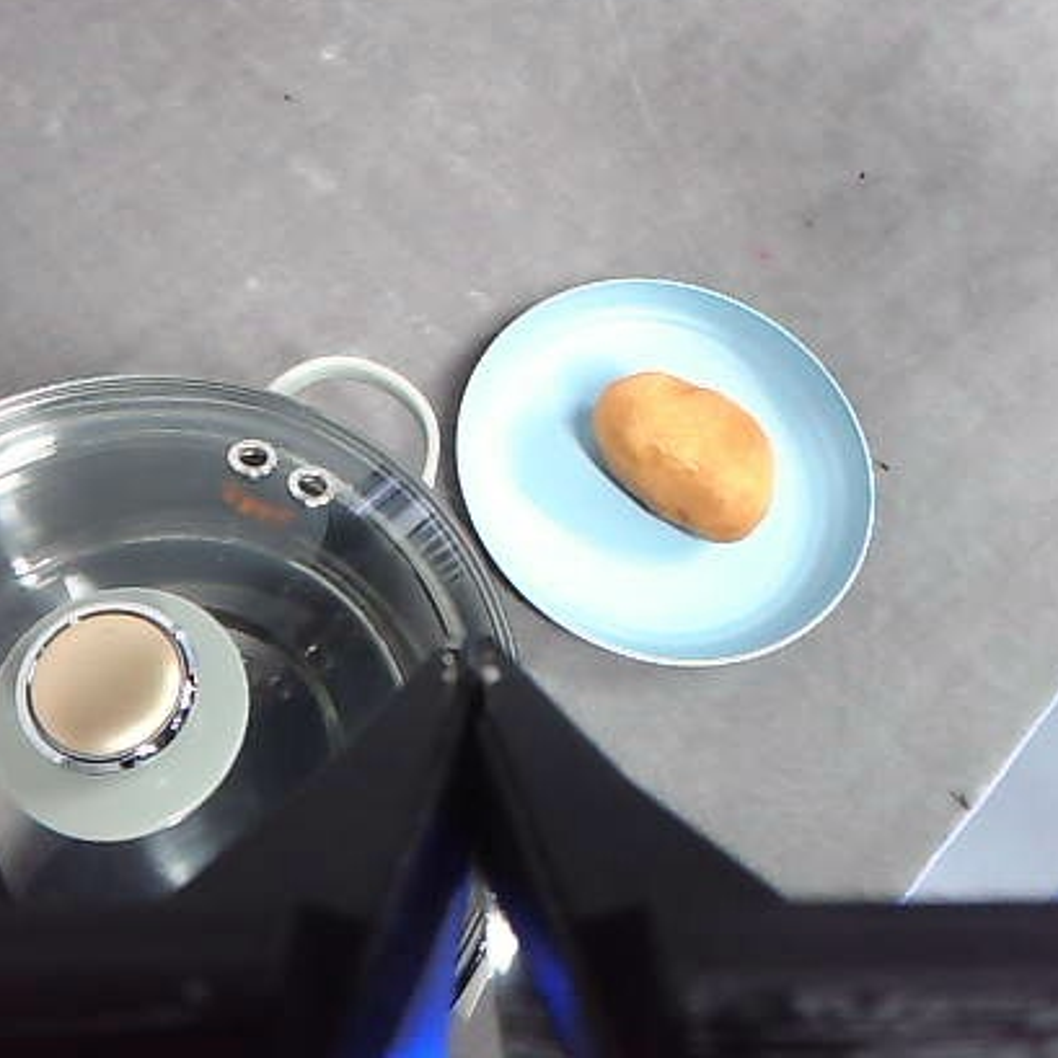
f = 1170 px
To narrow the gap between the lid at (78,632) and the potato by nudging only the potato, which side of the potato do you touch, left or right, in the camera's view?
right
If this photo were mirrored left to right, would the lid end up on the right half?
yes
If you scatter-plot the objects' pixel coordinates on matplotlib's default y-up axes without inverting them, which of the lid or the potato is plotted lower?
the potato
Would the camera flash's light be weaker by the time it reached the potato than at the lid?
yes
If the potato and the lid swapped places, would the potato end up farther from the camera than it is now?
no
